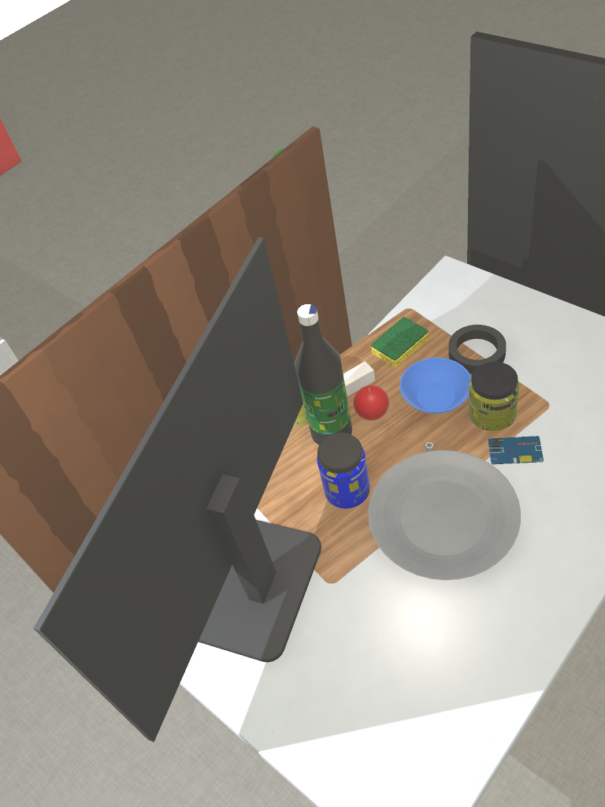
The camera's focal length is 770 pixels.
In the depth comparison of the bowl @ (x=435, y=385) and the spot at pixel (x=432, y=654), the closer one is the spot at pixel (x=432, y=654).
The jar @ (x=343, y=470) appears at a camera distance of 119.7 cm.
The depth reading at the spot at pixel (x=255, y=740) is 107.0 cm.
